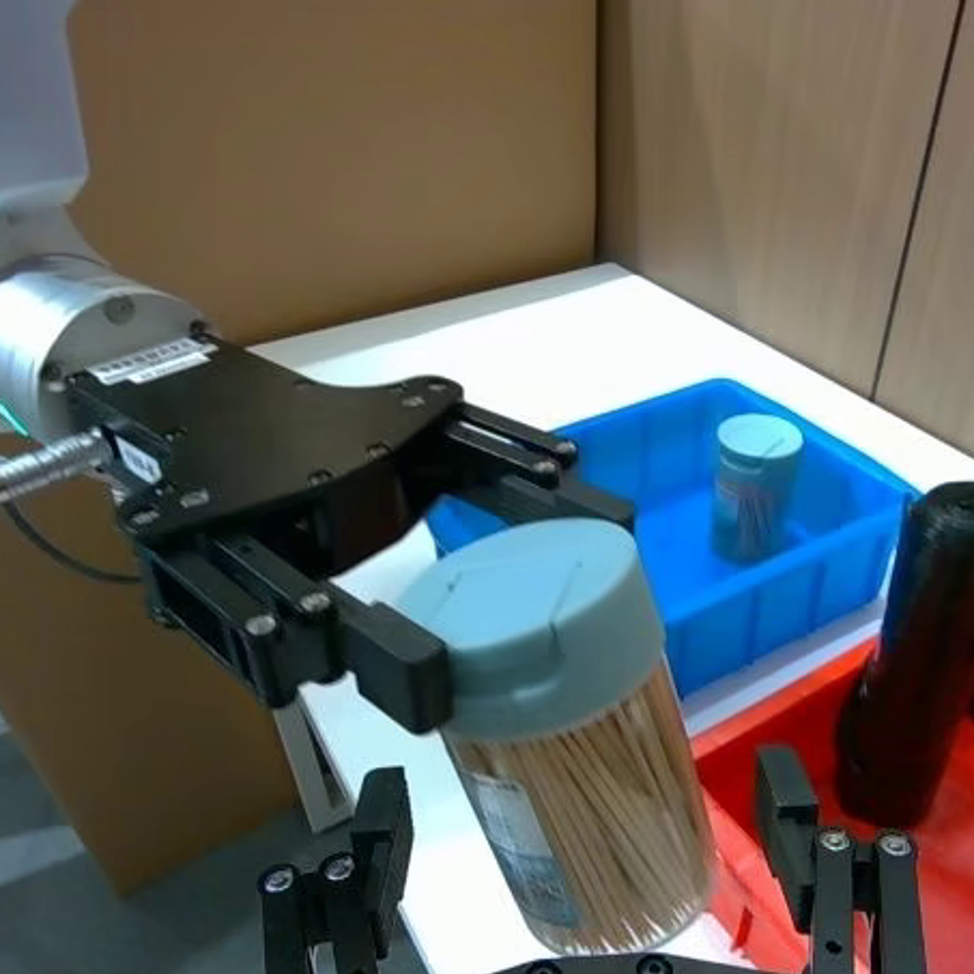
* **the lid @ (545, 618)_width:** 0.04 m
